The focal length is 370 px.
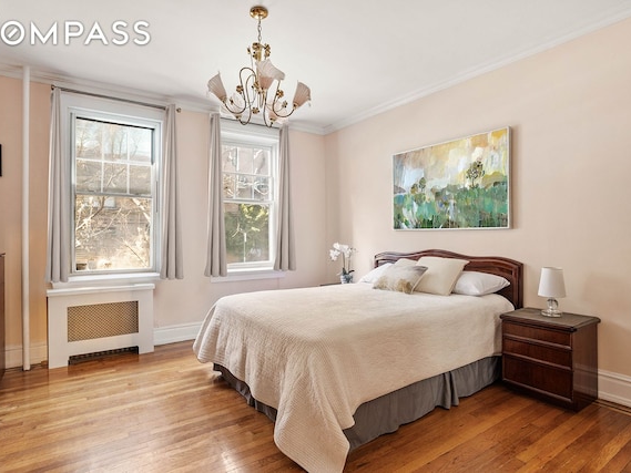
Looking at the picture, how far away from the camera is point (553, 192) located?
291cm

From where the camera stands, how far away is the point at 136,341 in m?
3.66

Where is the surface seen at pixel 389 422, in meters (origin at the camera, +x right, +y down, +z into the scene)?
(0.44, 1.10, 2.19)

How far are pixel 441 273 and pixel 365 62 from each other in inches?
77.8

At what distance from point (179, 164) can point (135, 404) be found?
251 cm

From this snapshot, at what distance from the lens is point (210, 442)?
2.09 metres

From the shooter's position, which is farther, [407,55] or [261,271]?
[261,271]

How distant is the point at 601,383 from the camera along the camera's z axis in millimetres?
2687

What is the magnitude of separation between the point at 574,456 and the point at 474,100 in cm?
285

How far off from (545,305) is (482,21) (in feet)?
7.27

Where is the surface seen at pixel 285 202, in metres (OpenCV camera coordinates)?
(-0.38, -0.44, 4.67)

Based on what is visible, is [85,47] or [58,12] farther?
[85,47]

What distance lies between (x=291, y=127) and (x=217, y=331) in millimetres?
3040

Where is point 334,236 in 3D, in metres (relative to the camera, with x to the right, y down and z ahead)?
(0.26, 0.00, 5.15)

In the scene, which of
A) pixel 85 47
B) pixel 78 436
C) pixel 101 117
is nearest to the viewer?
pixel 78 436

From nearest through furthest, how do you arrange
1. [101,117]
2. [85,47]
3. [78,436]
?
1. [78,436]
2. [85,47]
3. [101,117]

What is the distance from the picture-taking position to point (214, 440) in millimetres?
2114

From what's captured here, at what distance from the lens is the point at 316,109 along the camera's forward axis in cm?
447

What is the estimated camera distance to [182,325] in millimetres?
4107

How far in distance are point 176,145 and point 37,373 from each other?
2.51m

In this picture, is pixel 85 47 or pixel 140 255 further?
pixel 140 255

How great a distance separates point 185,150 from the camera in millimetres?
4120

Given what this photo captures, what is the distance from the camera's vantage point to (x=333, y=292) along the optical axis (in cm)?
321
